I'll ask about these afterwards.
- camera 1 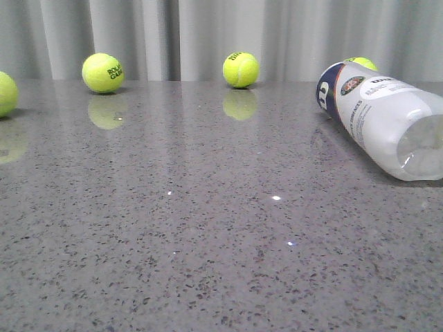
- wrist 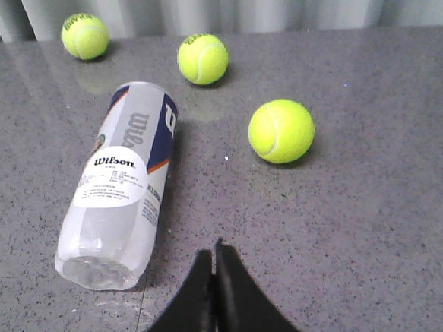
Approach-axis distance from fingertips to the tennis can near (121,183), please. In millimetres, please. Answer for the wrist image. 184 mm
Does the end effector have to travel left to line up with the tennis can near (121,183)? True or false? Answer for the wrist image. True
